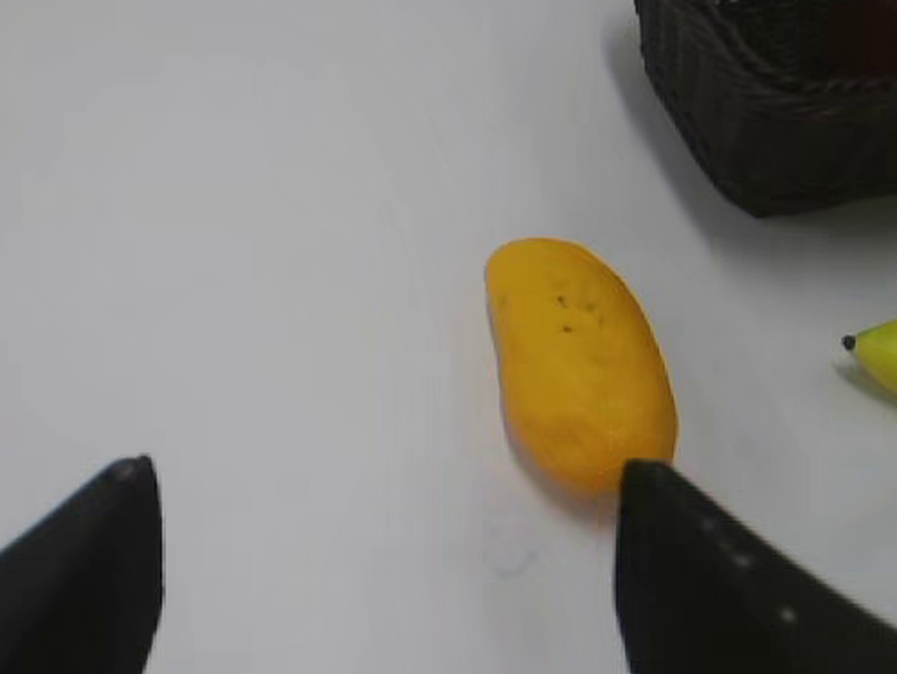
With the gripper opened to 8 centimetres, will the mango near x=579, y=361 fit between the fingers? Answer yes or no.
Yes

Give an estimate of the overall length of the mango near x=579, y=361.
11.0 centimetres

How far is the mango near x=579, y=361 from where the picture was taken?
32.2 centimetres

